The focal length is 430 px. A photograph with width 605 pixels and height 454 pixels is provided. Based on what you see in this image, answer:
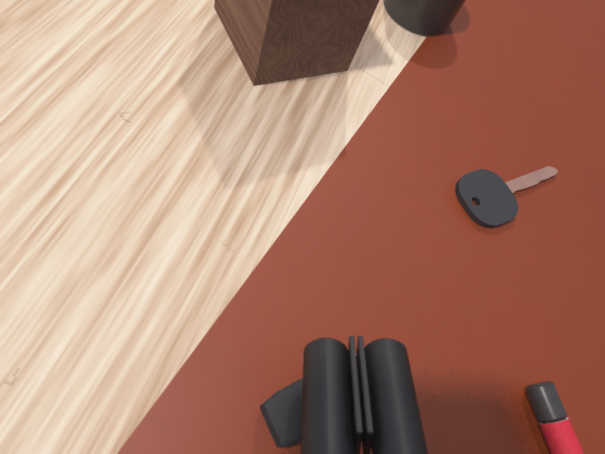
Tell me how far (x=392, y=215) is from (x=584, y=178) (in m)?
0.107

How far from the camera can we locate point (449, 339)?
0.146m

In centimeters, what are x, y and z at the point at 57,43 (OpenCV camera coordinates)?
(-9.1, -6.8, 16.0)

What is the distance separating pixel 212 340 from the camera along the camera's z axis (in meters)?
0.127

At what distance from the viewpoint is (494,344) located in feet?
0.492

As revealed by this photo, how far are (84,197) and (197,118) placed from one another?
0.049 meters

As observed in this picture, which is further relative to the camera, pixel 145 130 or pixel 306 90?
pixel 306 90

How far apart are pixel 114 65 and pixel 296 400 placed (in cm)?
13.6

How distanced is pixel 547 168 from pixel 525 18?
112 millimetres

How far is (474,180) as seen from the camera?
178mm

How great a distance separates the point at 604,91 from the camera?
0.781 feet

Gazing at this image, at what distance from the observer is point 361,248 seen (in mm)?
153

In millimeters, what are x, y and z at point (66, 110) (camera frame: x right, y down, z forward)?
(-82, -40, 148)

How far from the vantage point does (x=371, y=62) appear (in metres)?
0.200

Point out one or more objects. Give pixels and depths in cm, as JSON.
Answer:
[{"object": "key", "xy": [494, 195], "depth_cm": 17.8}]

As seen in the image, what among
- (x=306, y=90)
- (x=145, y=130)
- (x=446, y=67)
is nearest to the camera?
(x=145, y=130)

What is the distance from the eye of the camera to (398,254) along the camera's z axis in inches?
6.15
